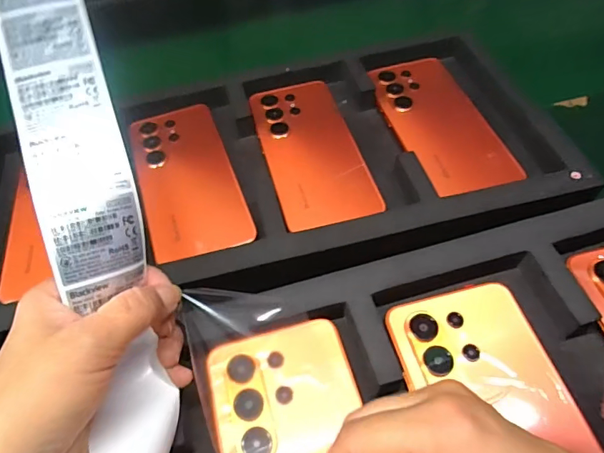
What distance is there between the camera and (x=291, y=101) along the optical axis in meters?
0.425

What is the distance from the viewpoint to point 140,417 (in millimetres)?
211

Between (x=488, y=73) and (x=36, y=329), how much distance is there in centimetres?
40.9

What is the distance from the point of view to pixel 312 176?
0.370m

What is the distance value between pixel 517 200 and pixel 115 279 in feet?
0.908

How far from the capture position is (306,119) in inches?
16.05

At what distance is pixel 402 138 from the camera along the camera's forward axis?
39.1 centimetres

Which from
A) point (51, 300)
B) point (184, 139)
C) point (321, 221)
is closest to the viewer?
point (51, 300)

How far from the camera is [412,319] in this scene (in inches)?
10.49

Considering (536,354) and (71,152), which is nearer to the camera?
(71,152)

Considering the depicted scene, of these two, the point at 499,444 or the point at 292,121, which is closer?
the point at 499,444

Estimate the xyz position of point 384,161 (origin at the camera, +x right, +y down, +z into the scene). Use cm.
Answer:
(7.0, -5.6, 39.0)

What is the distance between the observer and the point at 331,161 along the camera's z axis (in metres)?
0.379

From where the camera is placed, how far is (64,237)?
0.200 meters

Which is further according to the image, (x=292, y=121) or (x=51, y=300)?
(x=292, y=121)

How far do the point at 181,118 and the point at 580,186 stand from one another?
0.332 m

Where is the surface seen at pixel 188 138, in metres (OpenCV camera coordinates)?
(-0.102, -0.079, 0.404)

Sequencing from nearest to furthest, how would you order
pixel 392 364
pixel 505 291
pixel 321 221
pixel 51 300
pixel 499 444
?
1. pixel 499 444
2. pixel 51 300
3. pixel 392 364
4. pixel 505 291
5. pixel 321 221

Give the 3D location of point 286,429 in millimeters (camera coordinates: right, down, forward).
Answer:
(-8, 106, 237)

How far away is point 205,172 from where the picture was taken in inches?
14.93

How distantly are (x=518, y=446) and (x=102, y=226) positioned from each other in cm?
19.4

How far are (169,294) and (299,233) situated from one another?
13.4 cm

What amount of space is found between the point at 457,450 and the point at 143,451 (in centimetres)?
13.5
